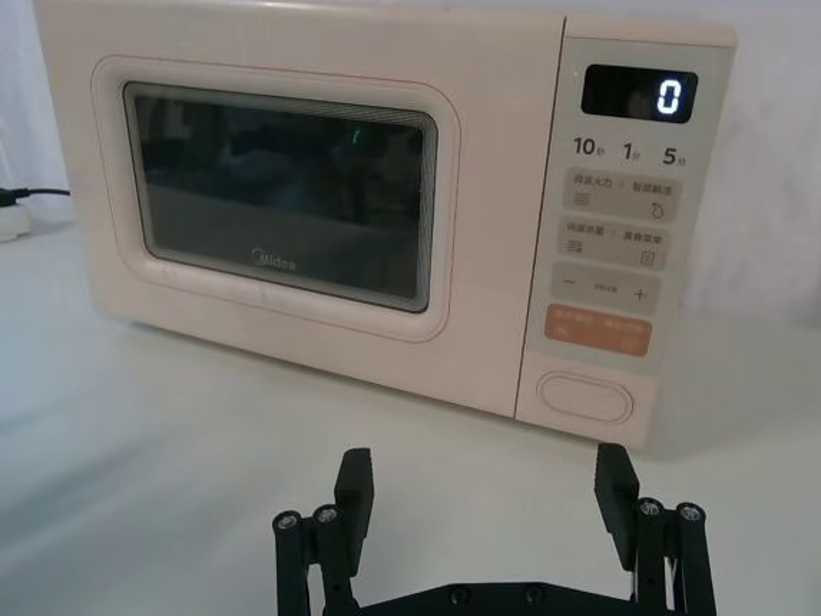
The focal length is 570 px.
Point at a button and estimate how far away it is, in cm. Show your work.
Pixel: (583, 397)
Opposite edges: (537, 387), (633, 407)
Size in the image = √((633 - 537)² + (407 - 387)²) = 98 px
Real size ≈ 5.7 cm
Depth = focal length × real size / size in the image = 570 × 5.7 / 98 = 33.2 cm
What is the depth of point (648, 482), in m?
0.34
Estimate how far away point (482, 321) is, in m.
0.34
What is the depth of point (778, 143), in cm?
57.2
